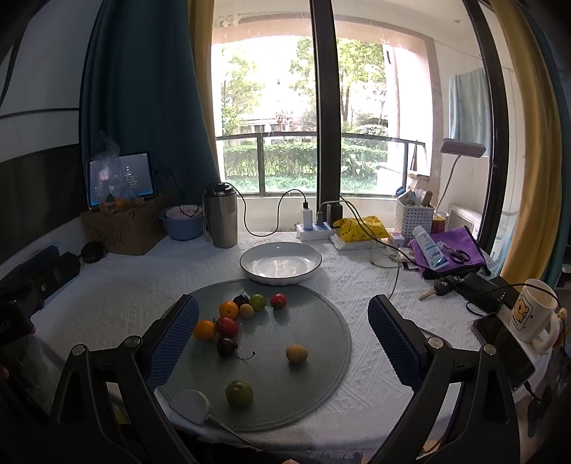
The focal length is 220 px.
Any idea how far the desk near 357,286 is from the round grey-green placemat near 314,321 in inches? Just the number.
5.3
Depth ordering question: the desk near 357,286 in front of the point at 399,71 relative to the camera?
Yep.
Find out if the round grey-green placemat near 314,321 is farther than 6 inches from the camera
Yep.
